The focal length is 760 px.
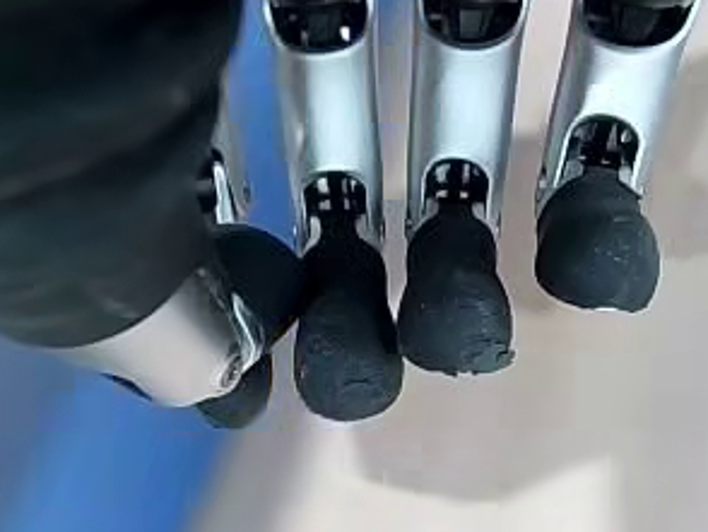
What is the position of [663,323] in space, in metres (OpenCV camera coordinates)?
(0.066, 0.013, 0.168)

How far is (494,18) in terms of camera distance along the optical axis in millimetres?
126

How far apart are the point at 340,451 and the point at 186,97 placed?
0.546 feet

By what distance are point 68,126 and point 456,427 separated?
0.157 metres

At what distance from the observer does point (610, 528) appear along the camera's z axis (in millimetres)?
158

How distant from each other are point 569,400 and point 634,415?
0.051 ft

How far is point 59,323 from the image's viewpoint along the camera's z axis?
72 mm

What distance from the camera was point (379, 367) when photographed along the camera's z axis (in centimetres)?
11.5

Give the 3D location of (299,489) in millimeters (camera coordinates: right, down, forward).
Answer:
(-16, 65, 217)

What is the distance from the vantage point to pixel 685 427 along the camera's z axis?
6.16 inches

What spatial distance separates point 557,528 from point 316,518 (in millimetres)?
72

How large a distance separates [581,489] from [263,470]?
0.100 metres

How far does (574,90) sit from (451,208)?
2.7 cm

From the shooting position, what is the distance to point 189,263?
0.267 feet

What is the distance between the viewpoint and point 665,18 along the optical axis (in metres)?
0.114

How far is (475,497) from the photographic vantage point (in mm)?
181

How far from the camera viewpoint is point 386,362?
0.385 feet

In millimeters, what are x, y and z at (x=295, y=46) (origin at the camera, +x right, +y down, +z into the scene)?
(-10, -35, 127)
